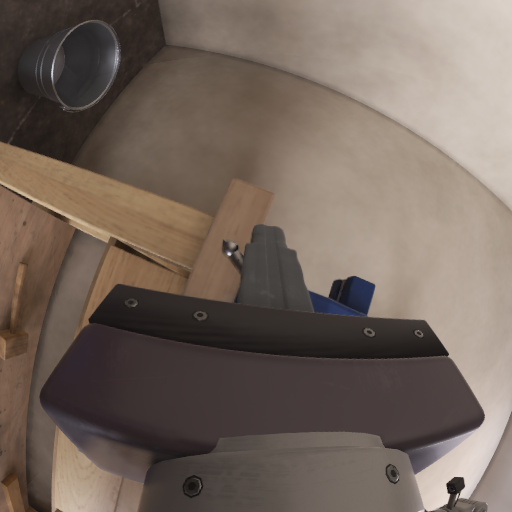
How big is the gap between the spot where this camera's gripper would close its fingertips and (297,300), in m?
0.090

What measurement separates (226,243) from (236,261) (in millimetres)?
14

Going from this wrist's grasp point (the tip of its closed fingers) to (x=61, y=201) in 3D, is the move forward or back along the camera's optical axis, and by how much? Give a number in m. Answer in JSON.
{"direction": "forward", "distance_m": 0.098}

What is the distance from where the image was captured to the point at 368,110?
1.074m

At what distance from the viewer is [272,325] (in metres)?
0.069

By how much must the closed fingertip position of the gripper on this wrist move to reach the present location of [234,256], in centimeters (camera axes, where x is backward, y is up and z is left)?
(1.4, -1.1, 2.2)

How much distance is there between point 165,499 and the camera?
1.03 inches

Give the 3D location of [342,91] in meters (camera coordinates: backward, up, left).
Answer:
(-1.062, 0.829, -0.436)

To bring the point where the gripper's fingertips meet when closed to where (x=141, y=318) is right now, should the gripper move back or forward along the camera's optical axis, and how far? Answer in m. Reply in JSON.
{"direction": "back", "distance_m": 0.123}

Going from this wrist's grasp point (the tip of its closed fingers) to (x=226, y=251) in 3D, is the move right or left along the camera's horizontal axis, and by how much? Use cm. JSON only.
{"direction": "left", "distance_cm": 2.7}

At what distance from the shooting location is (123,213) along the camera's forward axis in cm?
29.0

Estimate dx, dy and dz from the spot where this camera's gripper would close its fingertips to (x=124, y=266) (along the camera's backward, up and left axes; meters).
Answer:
(-0.105, -0.024, 0.170)

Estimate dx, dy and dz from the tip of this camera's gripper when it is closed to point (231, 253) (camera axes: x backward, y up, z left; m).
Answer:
(0.014, -0.009, 0.024)

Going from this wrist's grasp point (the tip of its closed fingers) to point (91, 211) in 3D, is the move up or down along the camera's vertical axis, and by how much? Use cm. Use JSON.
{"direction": "up", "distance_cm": 4.7}

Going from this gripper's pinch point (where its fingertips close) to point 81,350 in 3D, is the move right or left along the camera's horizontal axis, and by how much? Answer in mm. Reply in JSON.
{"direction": "left", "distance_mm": 47}

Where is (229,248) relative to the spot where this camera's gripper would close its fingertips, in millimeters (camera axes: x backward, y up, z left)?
(15, -6, 25)

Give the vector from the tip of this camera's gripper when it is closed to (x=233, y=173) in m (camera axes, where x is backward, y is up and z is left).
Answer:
(-0.747, 0.300, 0.092)

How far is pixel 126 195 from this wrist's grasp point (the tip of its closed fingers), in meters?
0.215
